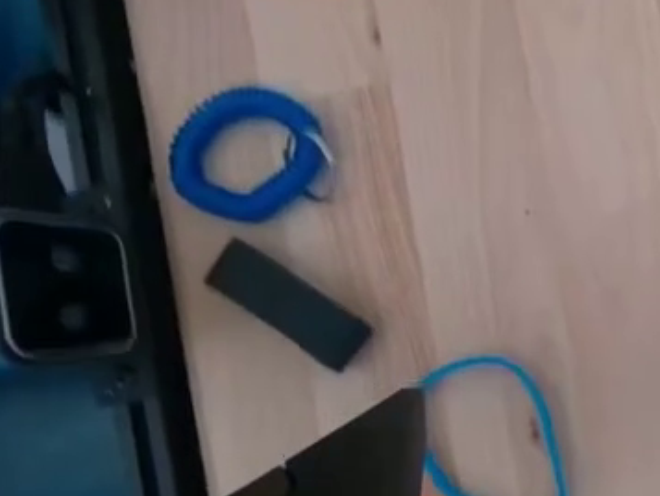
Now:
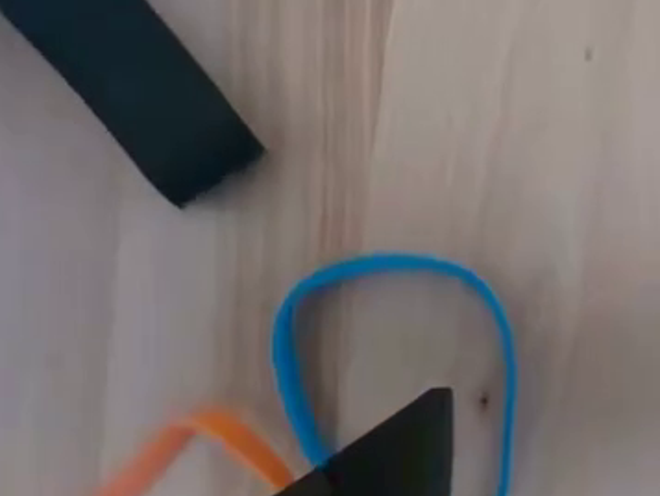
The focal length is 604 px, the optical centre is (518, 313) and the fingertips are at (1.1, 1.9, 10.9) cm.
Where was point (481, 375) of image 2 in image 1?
[527, 421]
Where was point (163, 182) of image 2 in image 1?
[329, 362]
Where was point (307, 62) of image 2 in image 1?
[379, 268]
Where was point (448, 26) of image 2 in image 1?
[446, 224]
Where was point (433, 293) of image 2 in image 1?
[484, 379]
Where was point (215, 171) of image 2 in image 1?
[353, 348]
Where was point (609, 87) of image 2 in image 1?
[547, 225]
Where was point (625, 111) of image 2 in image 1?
[562, 235]
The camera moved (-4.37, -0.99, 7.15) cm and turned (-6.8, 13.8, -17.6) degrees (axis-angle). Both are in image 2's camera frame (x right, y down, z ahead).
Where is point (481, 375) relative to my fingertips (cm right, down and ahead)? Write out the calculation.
Match in image 1: (527, 421)
Lens distortion: small
Corrected for the turn = (527, 421) rotated by (6.8, -13.8, 17.6) degrees = (359, 326)
Parallax in x = 359 - 481 = -122 px
Pixels from centre = 359 - 518 = -159 px
Depth = (focal length * move right - pixels from centre * move ahead) / parallax = (604 * (-4.37) - (-159) * 7.15) / (-122) = (-2639.48 - (-1136.85)) / (-122) = -1502.63 / (-122) = 12.3 cm
Right of the camera = (x - centre x) * depth / focal length = (481 - 518) * 12.3 / 604 = -0.8 cm
Down from the camera = (y - centre y) * depth / focal length = (375 - 313) * 12.3 / 604 = 1.3 cm
From the fingertips = (right, down, depth) - fingertips = (-0.8, 1.3, 12.3) - (1.1, 1.9, 10.9) = (-1.9, -0.6, 1.4) cm
If I closed now, would that point be between the fingertips? maybe
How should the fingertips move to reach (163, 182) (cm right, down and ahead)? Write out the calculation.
Match in image 1: (329, 362)
Lens distortion: small
Corrected for the turn = (329, 362) rotated by (6.8, -13.8, 17.6) degrees = (158, 202)
Parallax in y = 202 - 182 = 20 px
Pixels from centre = 202 - 313 = -111 px
Depth = (focal length * move down - pixels from centre * move ahead) / parallax = (604 * (-0.99) - (-111) * 7.15) / 20 = (-597.96 - (-793.65)) / 20 = 195.69 / 20 = 9.8 cm
Right of the camera = (x - centre x) * depth / focal length = (163 - 518) * 9.8 / 604 = -5.8 cm
Down from the camera = (y - centre y) * depth / focal length = (182 - 313) * 9.8 / 604 = -2.1 cm
From the fingertips = (right, down, depth) - fingertips = (-5.8, -2.1, 9.8) - (1.1, 1.9, 10.9) = (-6.9, -4.0, -1.1) cm
If I closed now, would that point be between the fingertips? no
